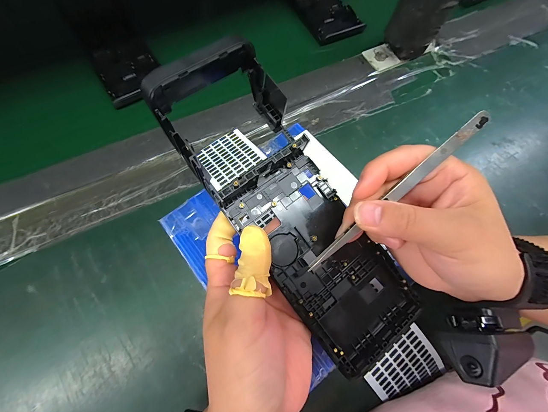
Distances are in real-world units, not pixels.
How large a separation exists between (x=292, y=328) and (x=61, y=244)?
0.23 metres

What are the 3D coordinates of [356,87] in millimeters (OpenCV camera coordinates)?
(109, -156, 315)

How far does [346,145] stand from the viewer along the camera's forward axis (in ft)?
0.93

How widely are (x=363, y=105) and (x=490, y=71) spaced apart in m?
0.21

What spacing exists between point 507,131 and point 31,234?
0.56 meters

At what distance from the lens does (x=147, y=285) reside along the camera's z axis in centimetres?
22.7

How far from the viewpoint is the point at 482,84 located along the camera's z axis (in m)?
0.33

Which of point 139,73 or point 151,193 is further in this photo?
point 139,73

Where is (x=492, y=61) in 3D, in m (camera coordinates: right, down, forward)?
(0.317, -0.209, 0.347)

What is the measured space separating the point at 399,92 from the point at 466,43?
0.15m

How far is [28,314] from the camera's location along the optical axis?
214mm

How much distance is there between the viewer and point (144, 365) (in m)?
0.20

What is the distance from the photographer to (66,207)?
0.801ft

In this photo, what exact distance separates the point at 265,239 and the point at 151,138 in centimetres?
21.7

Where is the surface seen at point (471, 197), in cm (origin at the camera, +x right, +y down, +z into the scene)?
(10.9, -0.5, 13.1)

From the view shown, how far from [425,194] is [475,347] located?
0.330ft

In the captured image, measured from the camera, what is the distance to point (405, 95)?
31.7 cm

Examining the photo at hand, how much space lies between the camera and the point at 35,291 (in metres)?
0.22

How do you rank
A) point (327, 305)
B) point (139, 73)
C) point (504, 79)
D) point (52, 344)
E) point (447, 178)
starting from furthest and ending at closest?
point (504, 79) → point (139, 73) → point (52, 344) → point (327, 305) → point (447, 178)

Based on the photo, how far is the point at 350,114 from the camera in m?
0.30

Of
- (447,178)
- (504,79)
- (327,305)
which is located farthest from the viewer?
(504,79)

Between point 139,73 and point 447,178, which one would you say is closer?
point 447,178
